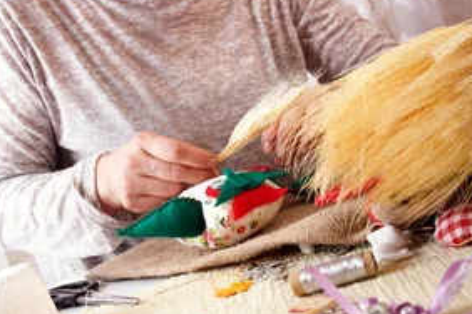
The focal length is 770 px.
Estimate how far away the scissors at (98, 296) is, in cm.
100.1
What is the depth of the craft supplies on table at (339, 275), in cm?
70.1
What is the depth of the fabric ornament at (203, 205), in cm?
87.9
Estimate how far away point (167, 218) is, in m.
0.876
